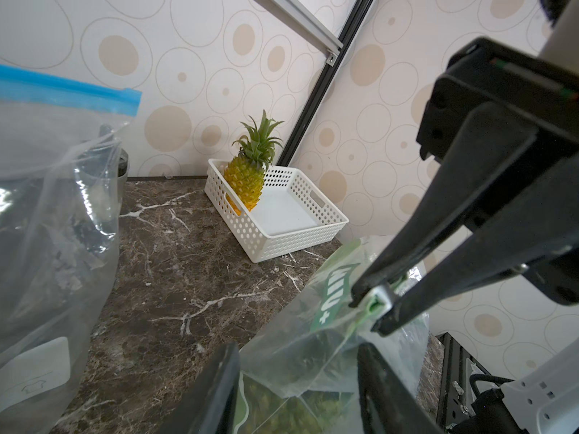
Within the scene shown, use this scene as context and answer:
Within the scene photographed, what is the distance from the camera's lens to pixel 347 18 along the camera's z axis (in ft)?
2.299

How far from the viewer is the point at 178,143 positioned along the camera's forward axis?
1.959ft

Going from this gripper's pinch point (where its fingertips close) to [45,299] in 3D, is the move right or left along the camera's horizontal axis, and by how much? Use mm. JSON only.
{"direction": "left", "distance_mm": 115}

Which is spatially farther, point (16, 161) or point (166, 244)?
point (166, 244)

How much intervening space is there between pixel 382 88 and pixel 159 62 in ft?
1.881

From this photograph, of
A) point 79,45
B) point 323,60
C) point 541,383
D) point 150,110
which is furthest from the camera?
point 323,60

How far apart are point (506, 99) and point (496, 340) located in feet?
2.558

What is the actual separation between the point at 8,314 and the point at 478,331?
85.6 cm

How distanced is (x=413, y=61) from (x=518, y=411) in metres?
0.723

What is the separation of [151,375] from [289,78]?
706 mm

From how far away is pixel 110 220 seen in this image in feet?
0.456

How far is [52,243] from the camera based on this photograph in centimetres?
11.3

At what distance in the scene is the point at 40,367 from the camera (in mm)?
135

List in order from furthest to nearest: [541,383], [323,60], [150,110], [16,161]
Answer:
1. [323,60]
2. [150,110]
3. [541,383]
4. [16,161]

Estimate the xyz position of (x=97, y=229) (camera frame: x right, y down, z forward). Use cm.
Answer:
(-10.2, 0.6, 13.2)

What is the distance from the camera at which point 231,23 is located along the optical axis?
504mm

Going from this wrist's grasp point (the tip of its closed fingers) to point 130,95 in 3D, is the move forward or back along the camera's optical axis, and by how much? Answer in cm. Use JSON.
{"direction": "forward", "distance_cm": 5.1}

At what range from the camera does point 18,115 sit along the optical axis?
100 mm

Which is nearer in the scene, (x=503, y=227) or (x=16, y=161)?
(x=503, y=227)

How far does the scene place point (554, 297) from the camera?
10.4 centimetres

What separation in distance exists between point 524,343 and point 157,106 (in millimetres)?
995

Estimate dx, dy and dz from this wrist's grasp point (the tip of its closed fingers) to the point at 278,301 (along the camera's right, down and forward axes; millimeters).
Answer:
(-23, 102, 375)

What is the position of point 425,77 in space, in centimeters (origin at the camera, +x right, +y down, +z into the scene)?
(36.2, -34.6, 63.2)

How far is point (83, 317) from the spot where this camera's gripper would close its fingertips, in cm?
12.9

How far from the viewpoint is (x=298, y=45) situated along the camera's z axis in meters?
0.649

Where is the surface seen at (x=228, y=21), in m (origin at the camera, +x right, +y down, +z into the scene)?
(-0.123, -0.373, 0.499)

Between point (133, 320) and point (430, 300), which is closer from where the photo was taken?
point (430, 300)
